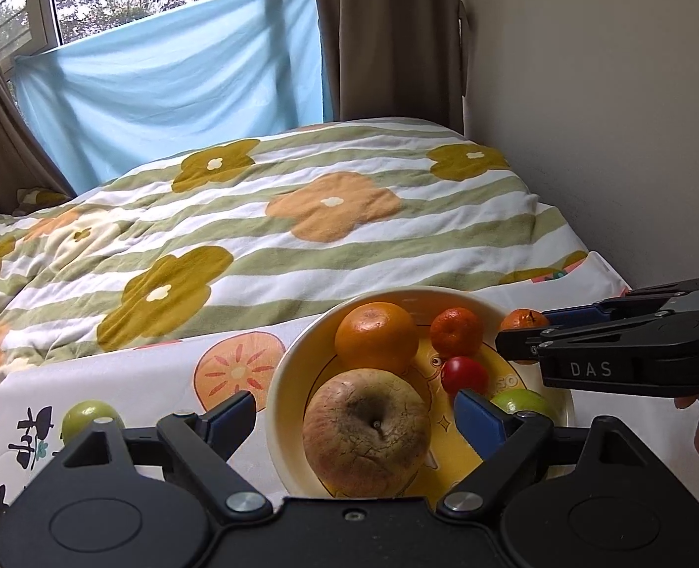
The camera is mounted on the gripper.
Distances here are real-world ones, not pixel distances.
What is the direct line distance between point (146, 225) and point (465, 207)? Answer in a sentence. It comes to 79 cm.
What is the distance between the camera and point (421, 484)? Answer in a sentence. It's roughly 20 cm from the lens.
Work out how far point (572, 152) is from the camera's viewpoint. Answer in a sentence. It's roughly 81 cm from the lens.
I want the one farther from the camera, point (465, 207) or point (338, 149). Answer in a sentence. It would be point (338, 149).
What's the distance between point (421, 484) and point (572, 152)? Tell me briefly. Best guess: 95 cm.
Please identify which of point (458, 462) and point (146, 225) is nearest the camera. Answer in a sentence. Point (458, 462) is nearer.
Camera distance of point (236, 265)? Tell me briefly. 67 cm from the camera.
